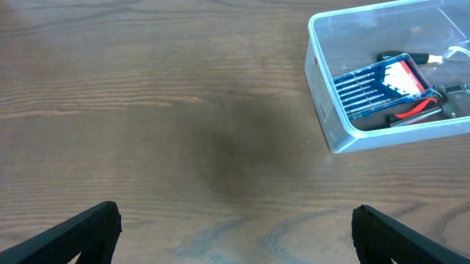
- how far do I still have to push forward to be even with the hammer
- ~264 millimetres.
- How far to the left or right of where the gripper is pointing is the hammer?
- Right: 313 millimetres.
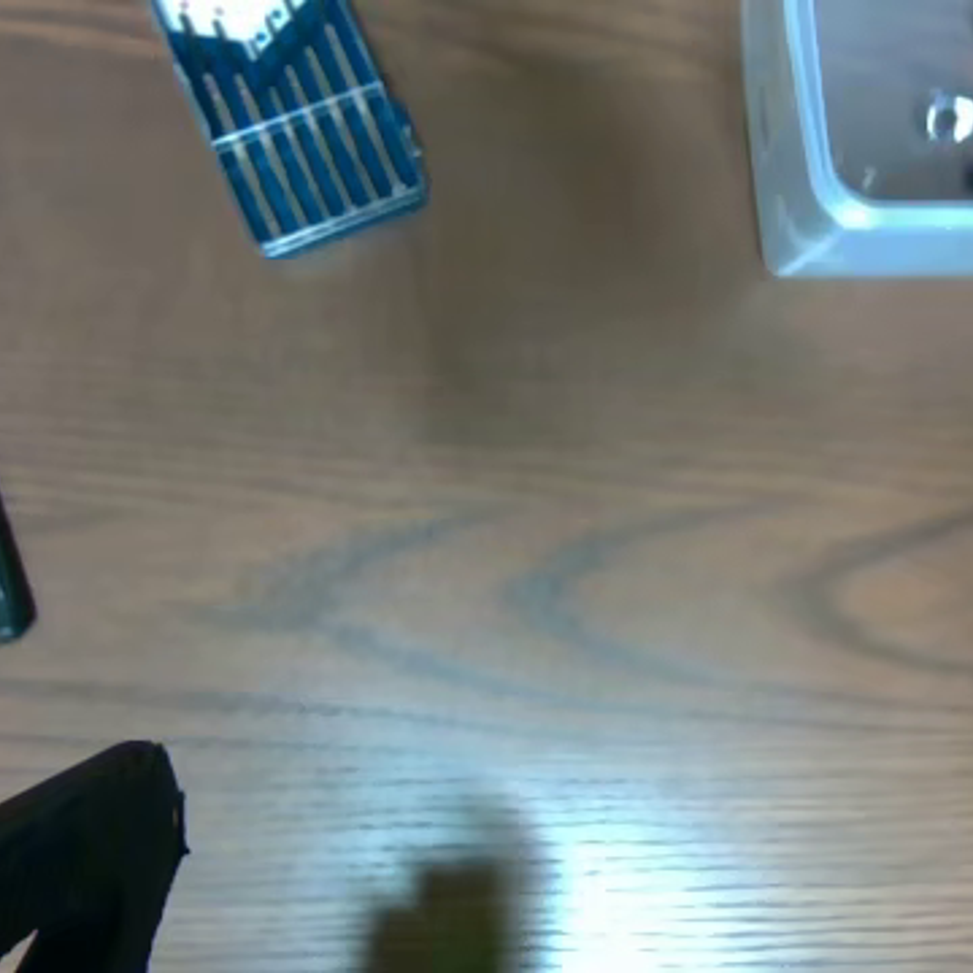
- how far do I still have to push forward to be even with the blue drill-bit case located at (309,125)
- ~294 millimetres.
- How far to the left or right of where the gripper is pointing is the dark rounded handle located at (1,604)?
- Left: 220 millimetres.
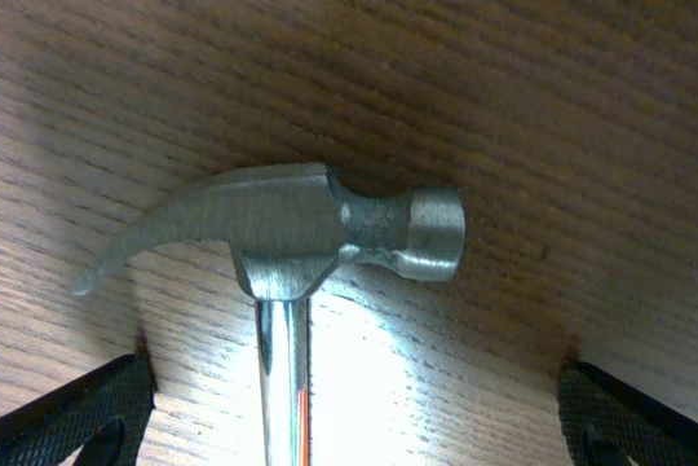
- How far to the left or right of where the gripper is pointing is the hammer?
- Left: 9 millimetres.
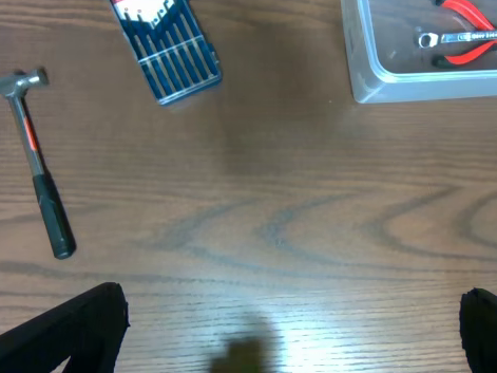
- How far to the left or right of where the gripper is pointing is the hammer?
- Left: 270 millimetres.
